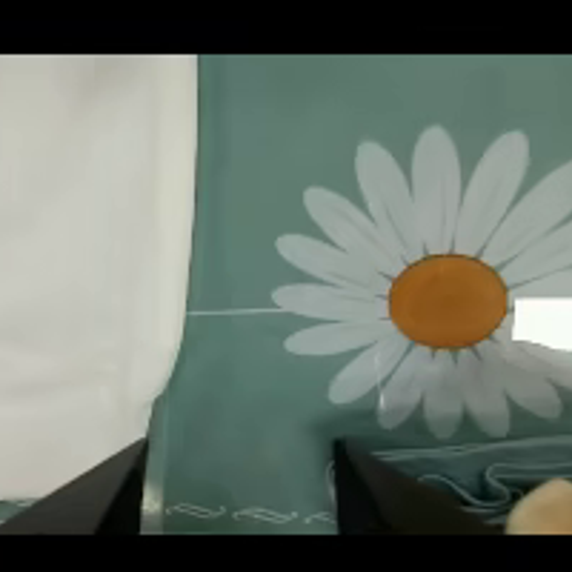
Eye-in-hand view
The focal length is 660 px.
Given pixel x=55, y=273 and pixel x=173, y=124, the farther one from the lens is pixel x=55, y=273.
The difference in camera distance, pixel x=15, y=450 minus pixel x=81, y=233, is 7.8 centimeters.
From where the picture was taken, pixel x=464, y=121 is about 21.1 centimeters away.
As far as I can tell, pixel x=281, y=144 is 22.4 centimeters from the camera.
From the viewpoint of this photo, pixel x=110, y=195 is 24.6 centimeters away.
The straight-line distance between pixel x=464, y=121 and pixel x=55, y=273 is 16.9 centimeters.
